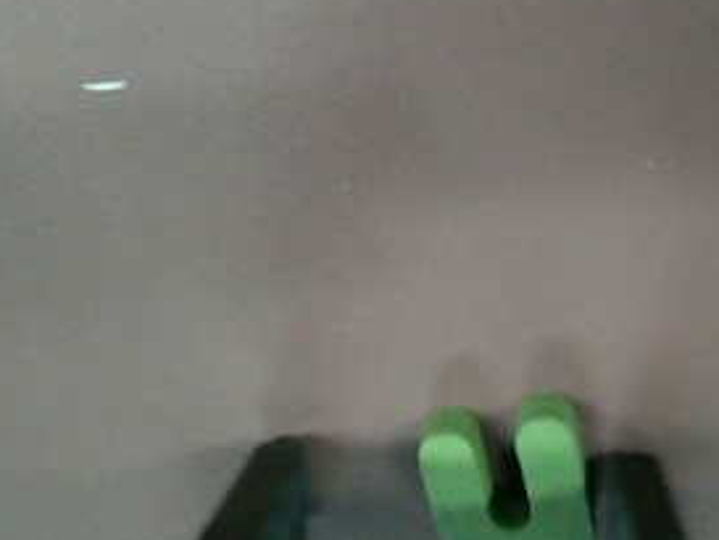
Query: what depth is the surface at (620, 51) at
Result: About 13.1 cm from the camera.
Query: From the camera, how far is the surface at (125, 17)?
Result: The surface at (125, 17) sits about 14.4 cm away.
Query: How far away from the viewer does the surface at (691, 528) sit?
Result: About 15.6 cm.
Query: Tell me the distance from the camera to the surface at (188, 256).
Result: It's about 15.5 cm away.
Query: What's the 3D distance the surface at (188, 256) to the surface at (691, 528)?
Result: Just about 8.6 cm.
Query: Guess how far the surface at (133, 293) is from the lens.
Result: Around 16.0 cm.
